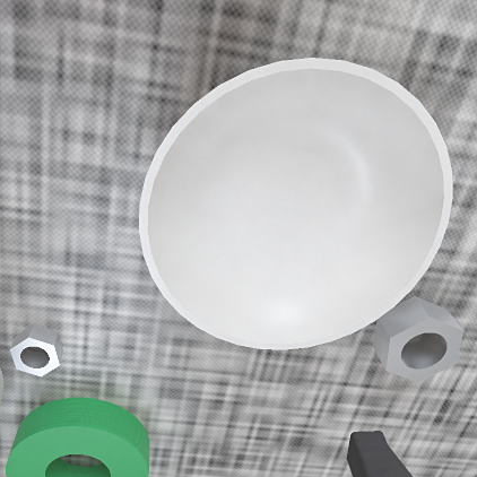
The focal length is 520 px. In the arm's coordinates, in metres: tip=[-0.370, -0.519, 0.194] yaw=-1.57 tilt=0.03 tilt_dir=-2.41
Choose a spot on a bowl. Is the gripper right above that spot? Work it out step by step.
Bowl: at (295, 204)
Where the gripper would land: (162, 246)
Offset right in the image ~ 0.052 m
Offset up in the image ~ 0.008 m
Image right, in the arm's axes = (cos(yaw), sin(yaw)) = (cos(-1.57), sin(-1.57)) = (0.001, -1.000)
Image up, in the arm's axes = (-sin(yaw), cos(yaw)) = (1.000, 0.001)
Move = offset right * image right + offset up * image up = 0.052 * (0.001, -1.000) + 0.008 * (1.000, 0.001) = (0.008, -0.052) m
Target = tip + move = (-0.370, -0.519) + (0.008, -0.052) = (-0.362, -0.571) m
Distance to move = sqrt(0.008**2 + (-0.052)**2) = 0.053 m
Lined up (within 0.02 m)? 0.053 >= 0.02, so no
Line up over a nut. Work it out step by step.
Nut: at (34, 358)
Where the gripper would land: (162, 246)
Offset right in the image ~ -0.063 m
Offset up in the image ~ -0.063 m
Image right, in the arm's axes = (cos(yaw), sin(yaw)) = (cos(-1.57), sin(-1.57)) = (0.001, -1.000)
Image up, in the arm's axes = (-sin(yaw), cos(yaw)) = (1.000, 0.001)
Move = offset right * image right + offset up * image up = -0.063 * (0.001, -1.000) + (-0.063) * (1.000, 0.001) = (-0.063, 0.063) m
Target = tip + move = (-0.370, -0.519) + (-0.063, 0.063) = (-0.433, -0.456) m
Distance to move = sqrt((-0.063)**2 + 0.063**2) = 0.089 m
Lined up before the move (within 0.02 m)? 0.089 >= 0.02, so no
